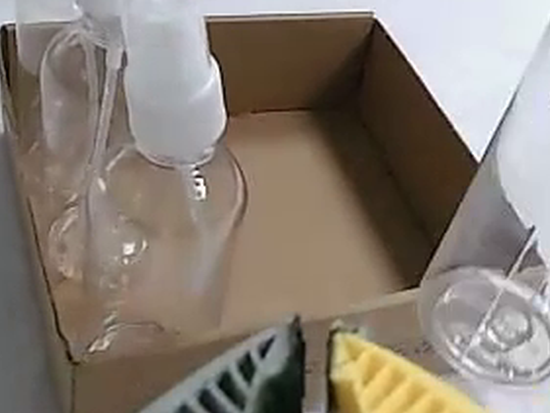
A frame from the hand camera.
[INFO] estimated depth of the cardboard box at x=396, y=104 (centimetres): 35.8
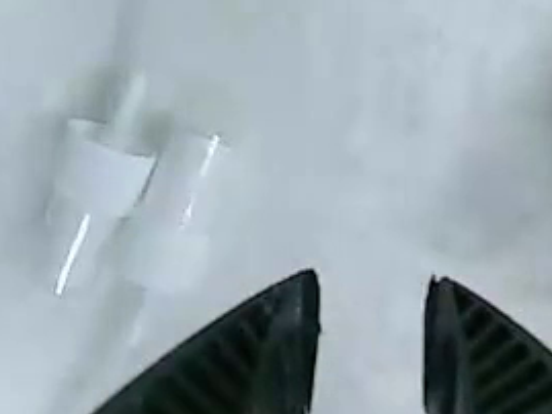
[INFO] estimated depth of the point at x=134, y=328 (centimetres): 26.6
